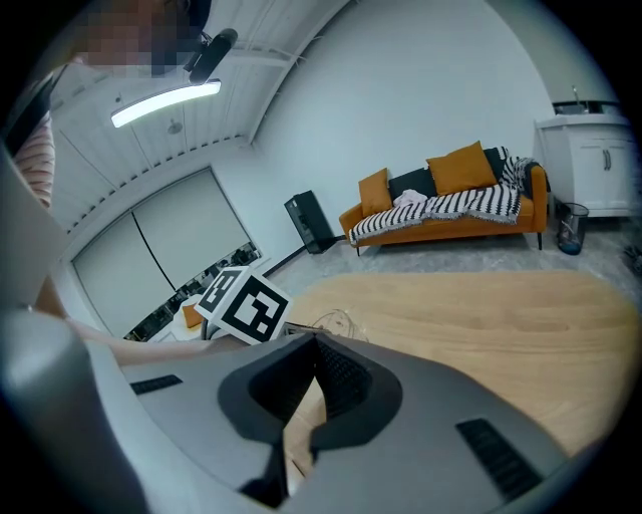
Prompt: I want to know how far the point at (208, 260) is from the camera.
a) 4.21 meters b) 2.48 meters
Response: b

Prompt: I want to know how far the point at (198, 277) is from the camera.
a) 4.77 meters b) 2.37 meters c) 9.60 meters d) 1.17 meters
Response: b

Prompt: I want to know how far the point at (332, 202) is from the camera.
a) 2.31 meters b) 4.57 meters
Response: a

Prompt: I want to know how far the point at (218, 308) is from the camera.
a) 0.07 meters b) 0.05 meters c) 0.12 meters
Response: c

Prompt: I want to know how far the point at (176, 255) is from the camera.
a) 1.44 meters b) 2.15 meters c) 3.20 meters
Response: b

Prompt: I want to know how far the point at (199, 283) is from the camera.
a) 1.15 meters b) 2.37 meters
Response: b

